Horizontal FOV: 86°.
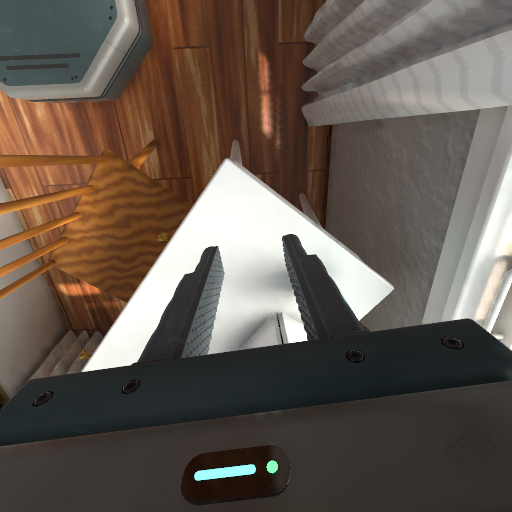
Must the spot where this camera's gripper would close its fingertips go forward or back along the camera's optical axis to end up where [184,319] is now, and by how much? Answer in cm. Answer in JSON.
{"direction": "back", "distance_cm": 9.1}

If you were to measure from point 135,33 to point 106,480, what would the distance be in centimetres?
106.1

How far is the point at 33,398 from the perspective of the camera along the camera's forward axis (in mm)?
73

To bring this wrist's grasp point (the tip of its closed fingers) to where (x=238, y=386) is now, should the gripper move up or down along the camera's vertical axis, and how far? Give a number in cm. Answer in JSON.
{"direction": "down", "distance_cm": 3.2}

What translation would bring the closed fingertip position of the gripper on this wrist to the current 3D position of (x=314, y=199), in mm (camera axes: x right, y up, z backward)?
(267, 255, -1025)

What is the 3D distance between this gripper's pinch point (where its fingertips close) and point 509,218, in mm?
397

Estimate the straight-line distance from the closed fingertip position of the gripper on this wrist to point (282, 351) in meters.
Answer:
0.14

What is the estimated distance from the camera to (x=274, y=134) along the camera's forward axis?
1106 millimetres

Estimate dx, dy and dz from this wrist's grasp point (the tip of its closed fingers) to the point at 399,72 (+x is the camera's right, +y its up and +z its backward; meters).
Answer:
(0.211, 0.266, -0.189)

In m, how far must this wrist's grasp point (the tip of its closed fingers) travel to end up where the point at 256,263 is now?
0.28

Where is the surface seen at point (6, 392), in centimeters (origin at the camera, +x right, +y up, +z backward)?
(-100.0, -54.7, -109.4)

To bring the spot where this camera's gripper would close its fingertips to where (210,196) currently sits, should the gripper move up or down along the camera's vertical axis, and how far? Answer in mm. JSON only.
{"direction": "up", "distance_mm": 94}

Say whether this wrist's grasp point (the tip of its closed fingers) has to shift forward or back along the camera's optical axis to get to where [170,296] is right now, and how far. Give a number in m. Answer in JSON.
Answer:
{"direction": "forward", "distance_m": 0.301}

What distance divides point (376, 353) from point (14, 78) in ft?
3.69

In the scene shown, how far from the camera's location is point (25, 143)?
106.9 centimetres

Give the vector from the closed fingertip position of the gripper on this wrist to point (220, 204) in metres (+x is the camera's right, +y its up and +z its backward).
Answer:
(-0.055, 0.082, -0.231)

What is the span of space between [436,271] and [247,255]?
0.36 m

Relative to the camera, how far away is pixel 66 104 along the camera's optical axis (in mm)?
1021

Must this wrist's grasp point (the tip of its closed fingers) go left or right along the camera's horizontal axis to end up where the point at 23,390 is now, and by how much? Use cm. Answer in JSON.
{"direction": "left", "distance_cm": 6.3}

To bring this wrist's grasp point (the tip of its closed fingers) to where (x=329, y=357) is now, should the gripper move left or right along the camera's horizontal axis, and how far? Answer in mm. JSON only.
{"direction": "right", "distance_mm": 21}
